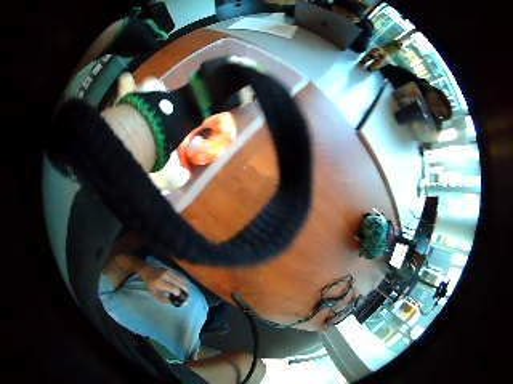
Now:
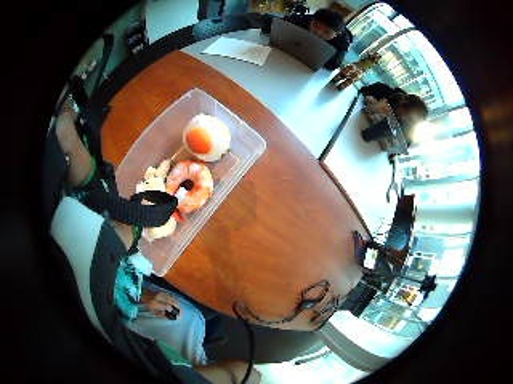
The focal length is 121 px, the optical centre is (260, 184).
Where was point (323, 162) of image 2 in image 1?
[360, 131]
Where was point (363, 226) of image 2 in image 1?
[396, 217]
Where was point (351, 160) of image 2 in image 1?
[386, 140]
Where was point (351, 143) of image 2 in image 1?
[385, 122]
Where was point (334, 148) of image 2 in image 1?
[369, 122]
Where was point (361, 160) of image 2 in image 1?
[394, 143]
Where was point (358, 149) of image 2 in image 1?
[391, 131]
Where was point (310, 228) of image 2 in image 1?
[344, 206]
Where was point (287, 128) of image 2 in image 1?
[320, 94]
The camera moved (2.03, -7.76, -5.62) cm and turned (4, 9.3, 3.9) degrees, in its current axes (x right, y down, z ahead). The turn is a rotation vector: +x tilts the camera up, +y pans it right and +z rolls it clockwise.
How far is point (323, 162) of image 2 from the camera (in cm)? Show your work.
Match in image 1: (360, 131)
Lens distortion: too large to triangulate
Estimated depth ≈ 40.4 cm
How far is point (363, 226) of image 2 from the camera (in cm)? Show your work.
Match in image 1: (396, 217)
Lens distortion: too large to triangulate
Estimated depth ≈ 45.6 cm
